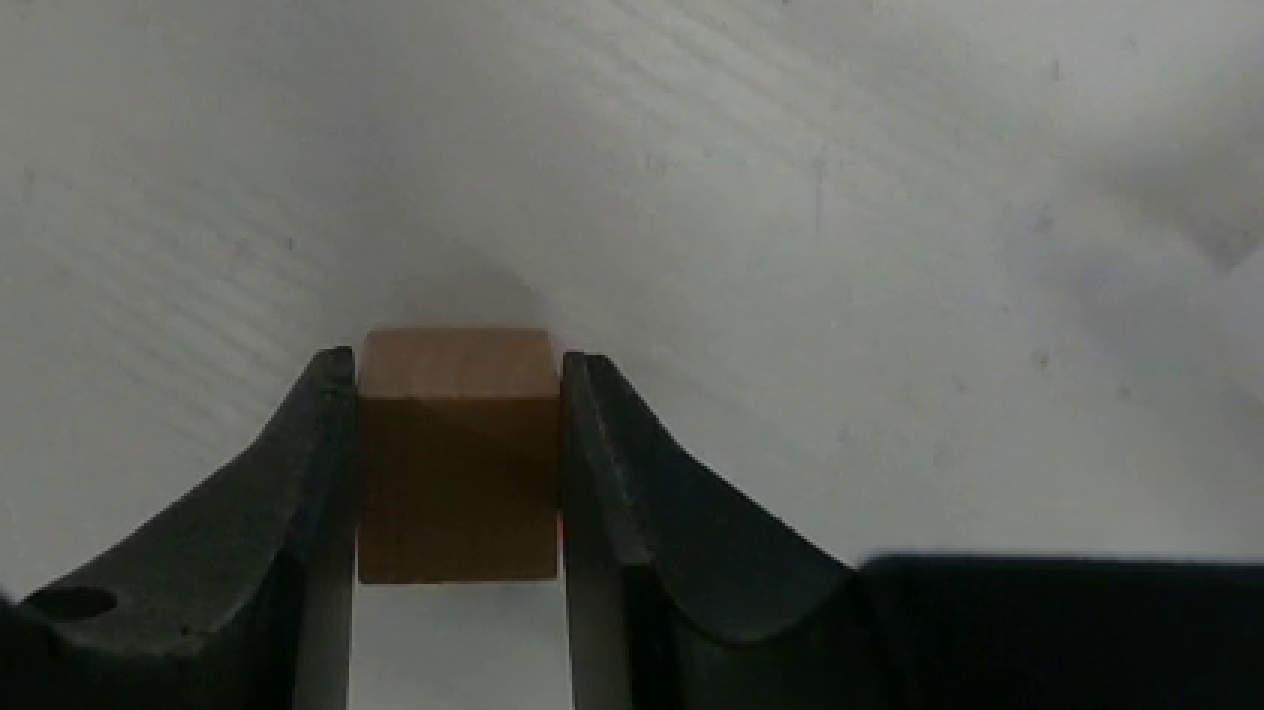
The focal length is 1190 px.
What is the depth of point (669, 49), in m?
0.14
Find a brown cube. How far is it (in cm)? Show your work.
Position in the image: (458, 494)
Opposite edges: (460, 329), (460, 582)
Apparent span = 582 − 329 = 253 px
Actual span ≈ 2.9 cm
Depth = focal length × actual span ÷ apparent span = 1190 × 2.9 ÷ 253 = 13.6 cm
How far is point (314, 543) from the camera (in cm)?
8.9
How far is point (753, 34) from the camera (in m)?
0.14
